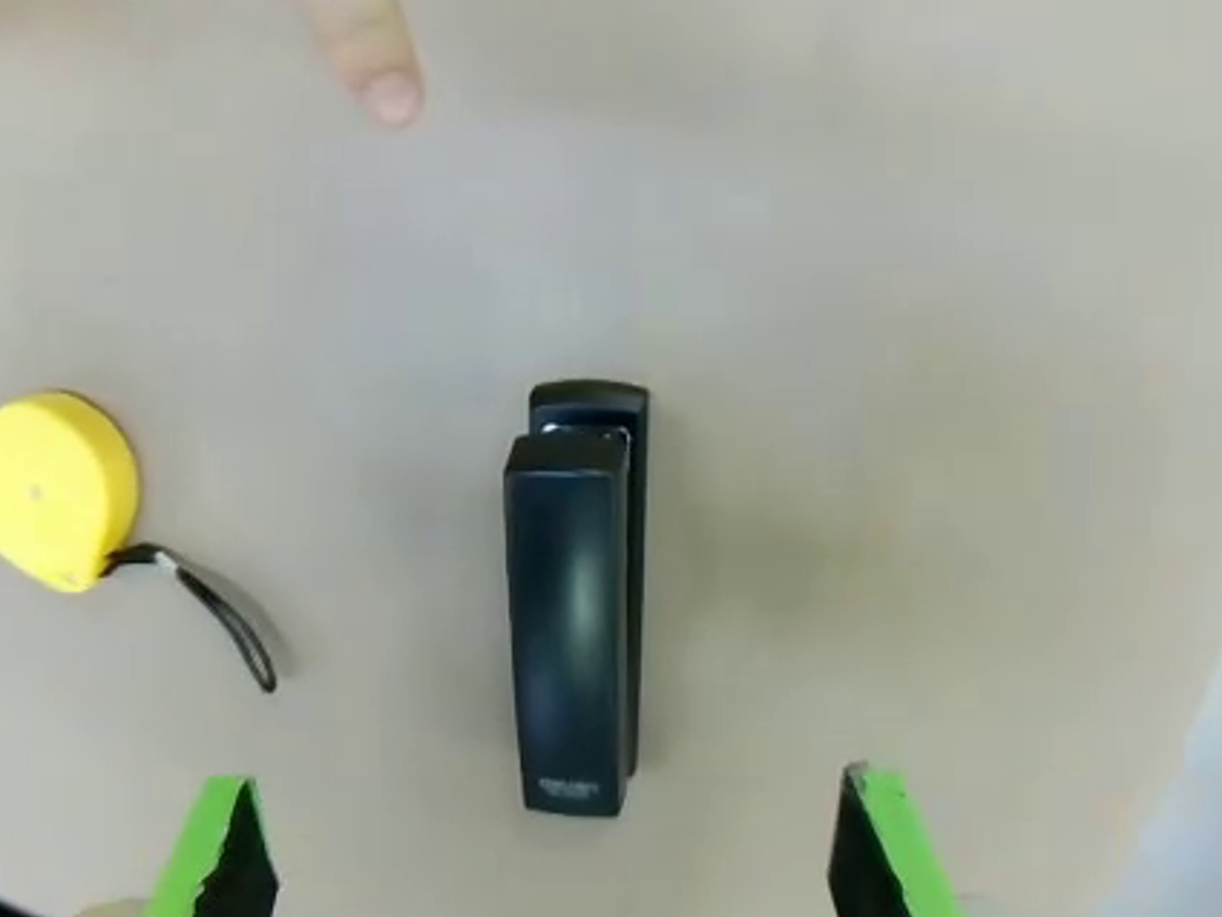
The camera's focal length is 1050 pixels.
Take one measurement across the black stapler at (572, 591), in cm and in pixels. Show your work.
Physical size ~ 11.9 cm
Endpoints: (566, 814), (578, 380)
Size in the image = sqrt((578 - 566)**2 + (814 - 380)**2) = 434 px
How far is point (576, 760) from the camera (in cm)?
27.0
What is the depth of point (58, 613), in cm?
34.3
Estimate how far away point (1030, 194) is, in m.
0.25
